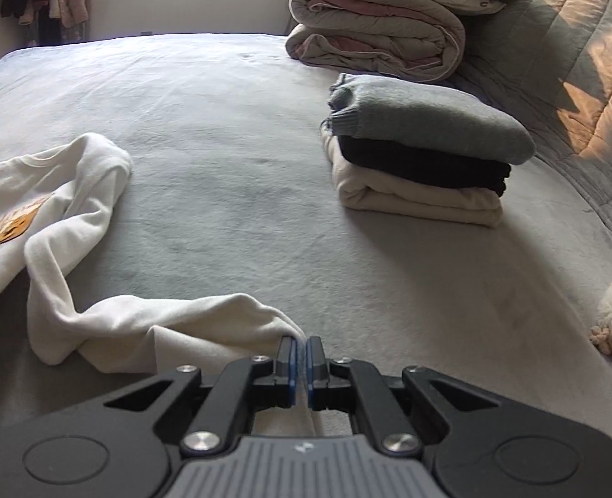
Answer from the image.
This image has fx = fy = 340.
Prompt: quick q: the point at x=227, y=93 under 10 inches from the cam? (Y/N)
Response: N

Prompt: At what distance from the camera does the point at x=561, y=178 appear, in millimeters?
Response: 474 millimeters

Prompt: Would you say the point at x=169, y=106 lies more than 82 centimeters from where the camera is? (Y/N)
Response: N

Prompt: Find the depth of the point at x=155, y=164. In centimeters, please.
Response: 33.9 centimeters

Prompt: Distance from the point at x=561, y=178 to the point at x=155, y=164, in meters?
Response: 0.642 meters

